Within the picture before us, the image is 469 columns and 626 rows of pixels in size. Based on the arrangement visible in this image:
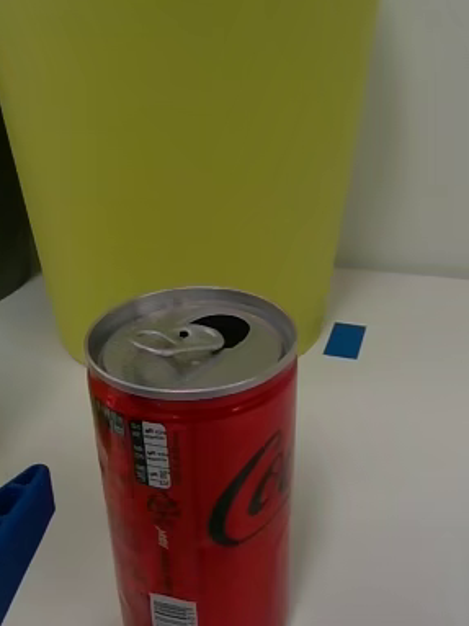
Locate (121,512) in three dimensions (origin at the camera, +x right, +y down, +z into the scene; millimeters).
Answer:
(-28, 49, 163)

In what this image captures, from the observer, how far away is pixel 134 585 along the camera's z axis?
0.175 meters

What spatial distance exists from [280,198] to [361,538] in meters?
0.148

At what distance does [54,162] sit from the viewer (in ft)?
0.930

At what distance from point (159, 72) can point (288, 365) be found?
0.151 m

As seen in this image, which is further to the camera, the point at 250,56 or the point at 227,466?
the point at 250,56

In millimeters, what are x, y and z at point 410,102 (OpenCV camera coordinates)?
(111, -133, 392)

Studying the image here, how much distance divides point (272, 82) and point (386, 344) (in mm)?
164

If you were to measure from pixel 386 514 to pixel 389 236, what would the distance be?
24.0cm

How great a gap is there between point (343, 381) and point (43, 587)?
169 millimetres

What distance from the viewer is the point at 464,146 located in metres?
0.395

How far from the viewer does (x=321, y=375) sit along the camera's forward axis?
33.2 centimetres

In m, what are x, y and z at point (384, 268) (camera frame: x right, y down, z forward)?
(0.108, -0.032, 0.451)

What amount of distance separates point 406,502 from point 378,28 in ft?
0.914

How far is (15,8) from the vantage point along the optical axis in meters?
0.254

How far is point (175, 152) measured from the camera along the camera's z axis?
0.877ft

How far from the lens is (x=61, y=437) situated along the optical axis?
29.3cm

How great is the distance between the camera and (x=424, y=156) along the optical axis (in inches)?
15.97

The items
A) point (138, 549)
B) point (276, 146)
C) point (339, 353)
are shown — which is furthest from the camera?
point (339, 353)

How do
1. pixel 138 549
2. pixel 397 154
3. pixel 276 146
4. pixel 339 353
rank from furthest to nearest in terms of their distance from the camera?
1. pixel 397 154
2. pixel 339 353
3. pixel 276 146
4. pixel 138 549

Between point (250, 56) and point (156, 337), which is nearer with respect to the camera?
point (156, 337)

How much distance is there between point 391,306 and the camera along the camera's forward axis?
1.304ft

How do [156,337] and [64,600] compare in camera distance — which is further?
[64,600]
